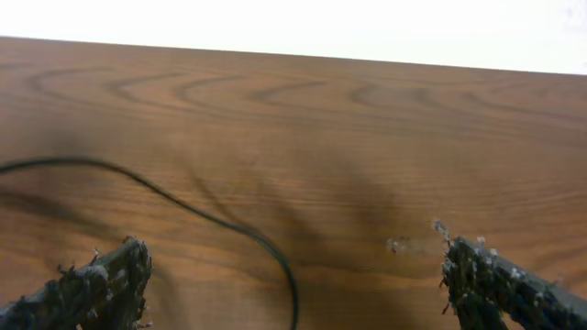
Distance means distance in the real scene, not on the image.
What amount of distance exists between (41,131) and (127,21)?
0.198 meters

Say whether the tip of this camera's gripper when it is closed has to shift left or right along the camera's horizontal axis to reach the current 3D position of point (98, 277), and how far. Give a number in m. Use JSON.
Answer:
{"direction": "left", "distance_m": 0.047}

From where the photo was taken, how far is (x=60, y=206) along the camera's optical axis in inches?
11.35

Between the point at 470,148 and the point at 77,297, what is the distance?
0.403 meters

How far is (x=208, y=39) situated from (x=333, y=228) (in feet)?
1.120

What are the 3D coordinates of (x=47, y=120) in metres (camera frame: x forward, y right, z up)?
(0.357, -0.295, 0.052)

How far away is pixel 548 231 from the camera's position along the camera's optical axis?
29.6 cm

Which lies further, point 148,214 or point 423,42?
point 423,42

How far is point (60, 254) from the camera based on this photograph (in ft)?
0.852

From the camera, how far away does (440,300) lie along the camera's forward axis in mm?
251

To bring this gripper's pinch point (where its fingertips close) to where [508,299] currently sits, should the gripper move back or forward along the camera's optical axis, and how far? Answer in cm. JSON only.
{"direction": "back", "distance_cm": 2.7}

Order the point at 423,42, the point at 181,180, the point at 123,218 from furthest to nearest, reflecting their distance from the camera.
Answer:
1. the point at 423,42
2. the point at 181,180
3. the point at 123,218

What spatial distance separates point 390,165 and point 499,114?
19.8cm

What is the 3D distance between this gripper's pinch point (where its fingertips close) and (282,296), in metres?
0.171

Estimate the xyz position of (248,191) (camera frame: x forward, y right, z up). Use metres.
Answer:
(0.309, -0.044, -0.028)

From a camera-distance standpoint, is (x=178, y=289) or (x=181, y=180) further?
(x=181, y=180)

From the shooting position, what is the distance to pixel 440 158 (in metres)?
0.350

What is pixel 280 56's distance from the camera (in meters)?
0.462

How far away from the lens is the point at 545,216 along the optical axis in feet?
1.006

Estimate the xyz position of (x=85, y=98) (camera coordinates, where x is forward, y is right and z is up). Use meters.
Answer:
(0.383, -0.266, 0.085)

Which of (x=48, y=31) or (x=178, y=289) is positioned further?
(x=48, y=31)

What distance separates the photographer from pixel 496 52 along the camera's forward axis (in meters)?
0.450

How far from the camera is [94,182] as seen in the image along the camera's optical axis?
0.306 metres

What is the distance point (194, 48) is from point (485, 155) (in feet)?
1.417

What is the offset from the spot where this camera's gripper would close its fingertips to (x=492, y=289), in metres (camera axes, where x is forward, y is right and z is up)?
(-0.021, 0.050, 0.004)

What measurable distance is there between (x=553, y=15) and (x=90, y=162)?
0.620m

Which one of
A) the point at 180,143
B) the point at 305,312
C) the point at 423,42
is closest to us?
the point at 305,312
